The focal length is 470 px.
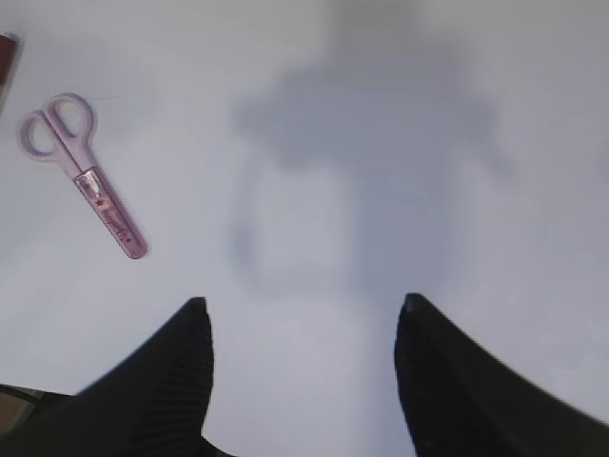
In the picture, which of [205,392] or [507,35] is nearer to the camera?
[205,392]

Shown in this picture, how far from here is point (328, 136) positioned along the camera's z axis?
31.4cm

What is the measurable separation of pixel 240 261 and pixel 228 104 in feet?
0.353

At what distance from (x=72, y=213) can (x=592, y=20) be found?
36.8cm

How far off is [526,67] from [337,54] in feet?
0.402

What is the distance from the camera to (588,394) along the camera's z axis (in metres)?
0.313

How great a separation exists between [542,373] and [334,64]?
249 mm

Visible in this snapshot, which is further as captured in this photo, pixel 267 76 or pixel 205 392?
pixel 267 76

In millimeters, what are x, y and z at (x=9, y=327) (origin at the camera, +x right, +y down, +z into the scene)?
(-211, 83, 334)

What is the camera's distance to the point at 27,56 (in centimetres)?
32.4

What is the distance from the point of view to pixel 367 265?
0.318 m

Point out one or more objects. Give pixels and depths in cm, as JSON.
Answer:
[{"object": "pink scissors", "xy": [80, 170], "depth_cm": 32.1}]

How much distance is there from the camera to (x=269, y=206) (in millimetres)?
319

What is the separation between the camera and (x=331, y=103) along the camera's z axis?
313 mm

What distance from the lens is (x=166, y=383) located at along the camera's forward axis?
0.084m

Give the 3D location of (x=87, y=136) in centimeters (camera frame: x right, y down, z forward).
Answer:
(-15.1, -5.1, 32.2)

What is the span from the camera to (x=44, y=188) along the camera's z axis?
1.076 feet
